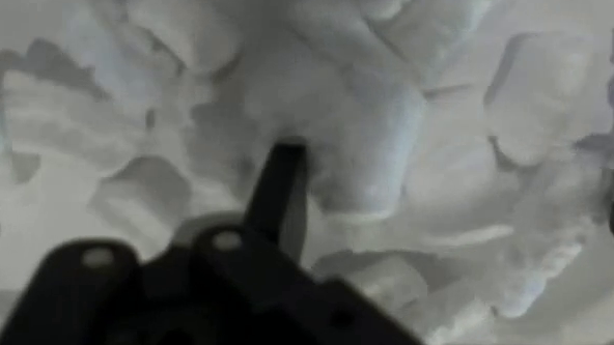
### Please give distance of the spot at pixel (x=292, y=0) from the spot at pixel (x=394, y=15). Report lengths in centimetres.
roughly 2.1 centimetres

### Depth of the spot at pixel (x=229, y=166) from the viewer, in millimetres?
roughly 164 millimetres

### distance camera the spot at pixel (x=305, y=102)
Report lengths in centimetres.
roughly 15.7 centimetres

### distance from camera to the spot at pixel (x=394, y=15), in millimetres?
roughly 153 millimetres

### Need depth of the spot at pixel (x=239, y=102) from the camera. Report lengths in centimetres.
roughly 15.9 centimetres

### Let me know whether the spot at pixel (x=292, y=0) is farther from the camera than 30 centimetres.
no

